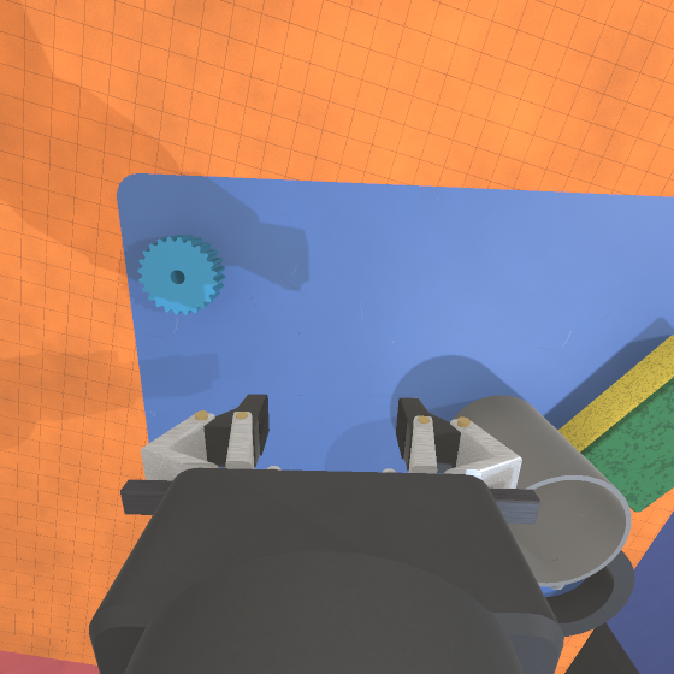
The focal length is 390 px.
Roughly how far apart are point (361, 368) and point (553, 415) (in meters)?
0.152

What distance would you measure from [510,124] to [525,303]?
113mm

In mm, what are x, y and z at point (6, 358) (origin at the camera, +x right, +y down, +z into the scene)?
(-233, 15, 273)

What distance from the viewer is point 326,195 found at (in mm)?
242

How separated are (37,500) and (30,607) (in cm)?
12.3

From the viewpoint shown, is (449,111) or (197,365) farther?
(197,365)

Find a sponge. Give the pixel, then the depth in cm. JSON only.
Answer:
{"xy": [632, 430], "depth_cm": 25.9}

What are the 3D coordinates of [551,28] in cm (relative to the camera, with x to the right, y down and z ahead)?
(12.0, -17.3, 21.7)

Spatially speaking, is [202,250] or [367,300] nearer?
[202,250]

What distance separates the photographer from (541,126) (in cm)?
23.2

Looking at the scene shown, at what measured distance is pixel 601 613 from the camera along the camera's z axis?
12.94 inches

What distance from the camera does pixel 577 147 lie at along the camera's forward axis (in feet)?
0.775

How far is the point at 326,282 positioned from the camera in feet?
0.850

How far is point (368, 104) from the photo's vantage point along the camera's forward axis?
22.7 cm

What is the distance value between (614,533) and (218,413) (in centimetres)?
26.2

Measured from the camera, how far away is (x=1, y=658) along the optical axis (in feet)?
1.672

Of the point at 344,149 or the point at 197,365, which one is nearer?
the point at 344,149

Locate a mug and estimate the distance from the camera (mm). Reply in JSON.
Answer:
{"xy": [567, 508], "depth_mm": 258}

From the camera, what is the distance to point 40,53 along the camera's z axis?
0.216m

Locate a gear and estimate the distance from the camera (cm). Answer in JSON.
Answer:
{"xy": [170, 279], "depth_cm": 23.6}
